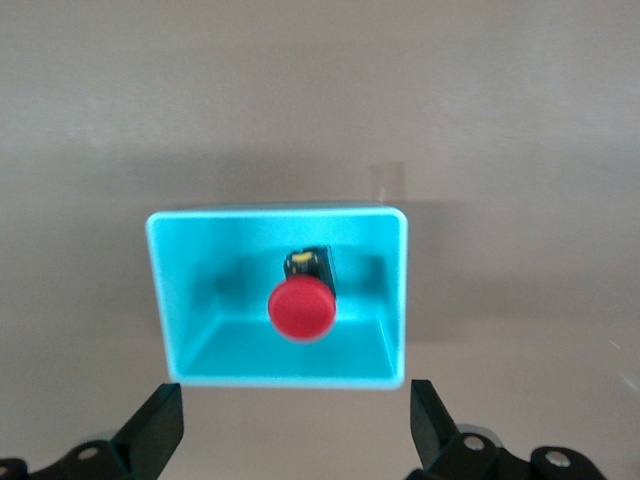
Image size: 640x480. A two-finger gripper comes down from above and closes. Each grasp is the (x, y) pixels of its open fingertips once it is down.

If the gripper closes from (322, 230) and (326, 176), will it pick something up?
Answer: Yes

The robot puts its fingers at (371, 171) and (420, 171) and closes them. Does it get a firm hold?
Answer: No

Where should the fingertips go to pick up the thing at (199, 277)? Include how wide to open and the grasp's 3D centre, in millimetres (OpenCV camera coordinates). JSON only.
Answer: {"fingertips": [[275, 169], [282, 238]], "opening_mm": 43, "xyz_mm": [-27, -24, 239]}

